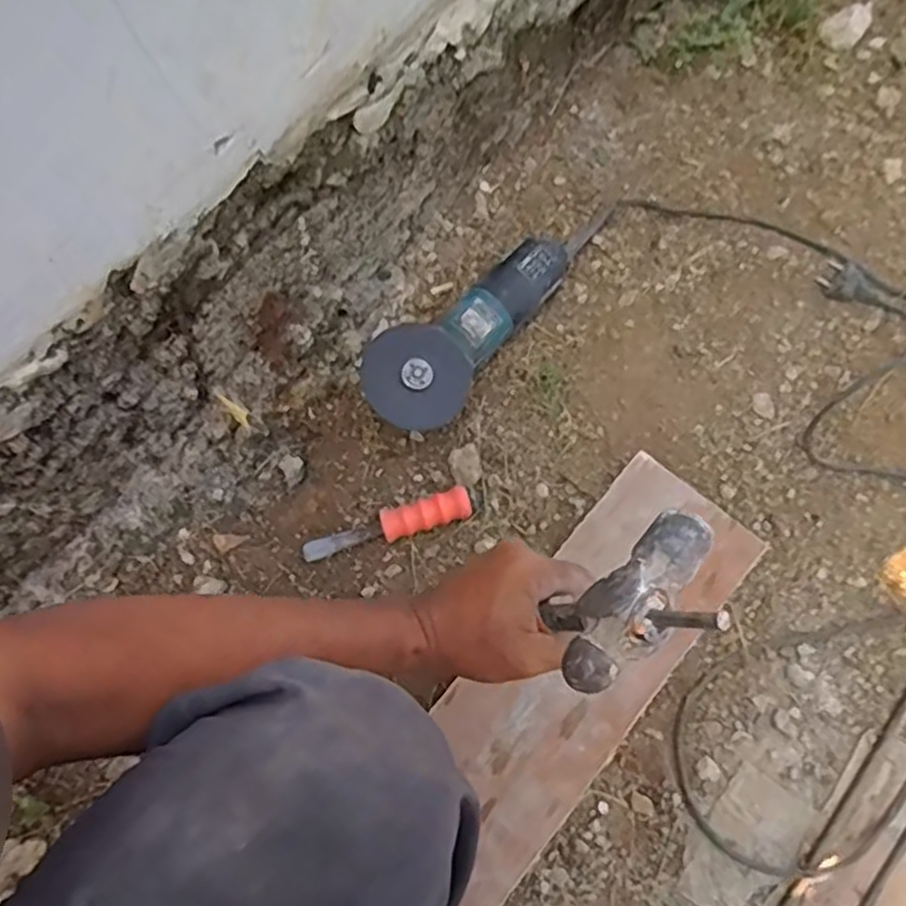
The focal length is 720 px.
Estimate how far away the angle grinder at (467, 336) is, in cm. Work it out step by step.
Edge pixels: (362, 393), (569, 259)
Real span ≈ 25.2 cm
Apparent span = sqrt((569 - 362)^2 + (393 - 259)^2) = 247 px
Depth = focal length * real span / apparent span = 720 * 25.2 / 247 = 73.5 cm
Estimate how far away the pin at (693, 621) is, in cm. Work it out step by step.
Edge pixels: (646, 618), (731, 619)
Real span ≈ 4.0 cm
Apparent span = sqrt((731 - 646)^2 + (619 - 618)^2) = 85 px
Depth = focal length * real span / apparent span = 720 * 4.0 / 85 = 33.9 cm
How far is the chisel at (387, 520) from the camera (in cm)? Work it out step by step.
Edge pixels: (301, 555), (472, 499)
Real span ≈ 18.2 cm
Apparent span = sqrt((472 - 301)^2 + (555 - 499)^2) = 180 px
Depth = focal length * real span / apparent span = 720 * 18.2 / 180 = 72.8 cm
